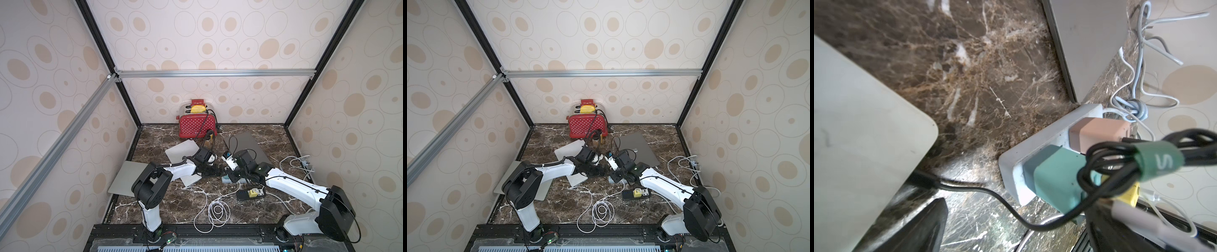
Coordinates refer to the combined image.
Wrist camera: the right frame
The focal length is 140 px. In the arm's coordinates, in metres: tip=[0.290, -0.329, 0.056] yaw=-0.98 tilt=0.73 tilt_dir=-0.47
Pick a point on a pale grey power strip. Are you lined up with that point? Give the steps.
Pale grey power strip: pixel (1010, 161)
Going straight down, the gripper lands at: (983, 179)
Gap right in the picture ≈ 0.016 m
Gap up in the picture ≈ 0.018 m
Picture right, in the arm's axes = (cos(yaw), sin(yaw)) = (cos(-0.98), sin(-0.98)) = (0.557, -0.830)
Picture up, in the arm's axes = (-sin(yaw), cos(yaw)) = (0.830, 0.557)
Move = gap right * picture right + gap up * picture up = 0.016 * (0.557, -0.830) + 0.018 * (0.830, 0.557) = (0.024, -0.003) m
New position = tip + move = (0.290, -0.329) + (0.024, -0.003) = (0.314, -0.332) m
Distance to move = sqrt(0.024^2 + (-0.003)^2) = 0.024 m
Lined up (within 0.02 m)? 0.024 >= 0.02, so no
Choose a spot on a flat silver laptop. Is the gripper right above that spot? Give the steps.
Flat silver laptop: pixel (857, 131)
Going straight down, the gripper lands at: (983, 179)
Gap right in the picture ≈ -0.072 m
Gap up in the picture ≈ 0.052 m
Picture right, in the arm's axes = (cos(yaw), sin(yaw)) = (cos(-0.98), sin(-0.98)) = (0.557, -0.830)
Picture up, in the arm's axes = (-sin(yaw), cos(yaw)) = (0.830, 0.557)
Move = gap right * picture right + gap up * picture up = -0.072 * (0.557, -0.830) + 0.052 * (0.830, 0.557) = (0.003, 0.089) m
New position = tip + move = (0.290, -0.329) + (0.003, 0.089) = (0.293, -0.240) m
Distance to move = sqrt(0.003^2 + 0.089^2) = 0.089 m
Lined up (within 0.02 m)? 0.089 >= 0.02, so no
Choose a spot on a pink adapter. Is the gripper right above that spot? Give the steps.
Pink adapter: pixel (1096, 133)
Going straight down, the gripper lands at: (983, 179)
Gap right in the picture ≈ 0.095 m
Gap up in the picture ≈ 0.037 m
Picture right, in the arm's axes = (cos(yaw), sin(yaw)) = (cos(-0.98), sin(-0.98)) = (0.557, -0.830)
Picture up, in the arm's axes = (-sin(yaw), cos(yaw)) = (0.830, 0.557)
Move = gap right * picture right + gap up * picture up = 0.095 * (0.557, -0.830) + 0.037 * (0.830, 0.557) = (0.084, -0.058) m
New position = tip + move = (0.290, -0.329) + (0.084, -0.058) = (0.374, -0.387) m
Distance to move = sqrt(0.084^2 + (-0.058)^2) = 0.102 m
Lined up (within 0.02 m)? 0.102 >= 0.02, so no
